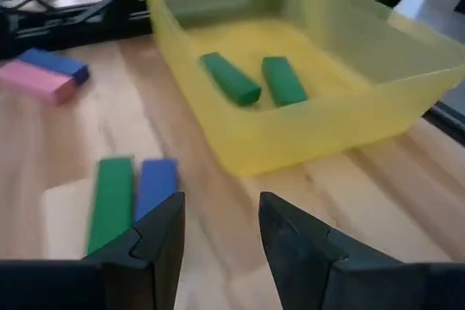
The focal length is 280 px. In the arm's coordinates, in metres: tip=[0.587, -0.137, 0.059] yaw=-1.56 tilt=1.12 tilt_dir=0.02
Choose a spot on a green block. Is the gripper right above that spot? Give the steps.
Green block: pixel (113, 198)
Spot straight below the gripper: (220, 272)
Gap right in the image ≈ -0.066 m
Gap up in the image ≈ 0.039 m
Image right, in the arm's axes = (cos(yaw), sin(yaw)) = (cos(-1.56), sin(-1.56)) = (0.011, -1.000)
Image up, in the arm's axes = (-sin(yaw), cos(yaw)) = (1.000, 0.011)
Move = gap right * image right + gap up * image up = -0.066 * (0.011, -1.000) + 0.039 * (1.000, 0.011) = (0.038, 0.066) m
Target = tip + move = (0.587, -0.137) + (0.038, 0.066) = (0.625, -0.071) m
Distance to move = sqrt(0.038^2 + 0.066^2) = 0.076 m
Lined up (within 0.02 m)? 0.076 >= 0.02, so no
